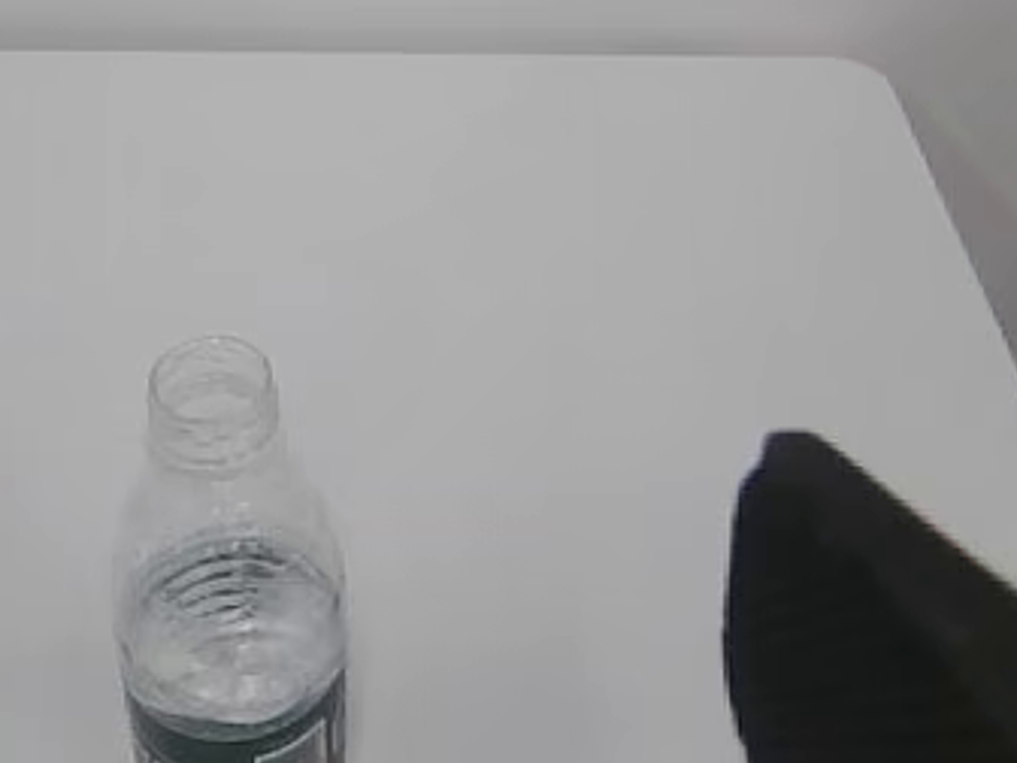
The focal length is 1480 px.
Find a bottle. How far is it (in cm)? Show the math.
Pixel: (237, 658)
Edges: (119, 597), (343, 597)
Apparent size = 343 - 119 = 224 px
Real size ≈ 5.6 cm
Distance from the camera = focal length × real size / apparent size = 1480 × 5.6 / 224 = 37.0 cm
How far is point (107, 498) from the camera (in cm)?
53.2
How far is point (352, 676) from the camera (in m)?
0.472
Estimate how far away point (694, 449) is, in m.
0.547
